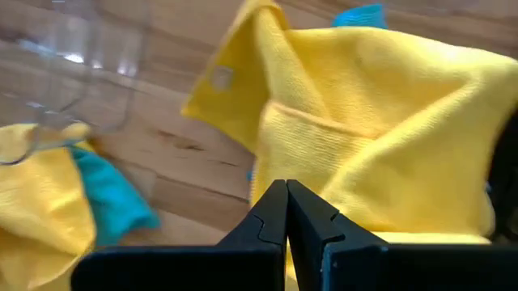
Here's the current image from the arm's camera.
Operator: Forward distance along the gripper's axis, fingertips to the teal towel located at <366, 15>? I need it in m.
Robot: ~0.132 meters
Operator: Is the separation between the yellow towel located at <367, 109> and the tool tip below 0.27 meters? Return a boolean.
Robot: True
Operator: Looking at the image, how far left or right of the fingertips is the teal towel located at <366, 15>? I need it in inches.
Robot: 2.7 inches right
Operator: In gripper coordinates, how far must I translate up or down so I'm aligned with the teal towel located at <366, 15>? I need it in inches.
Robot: 3.1 inches up
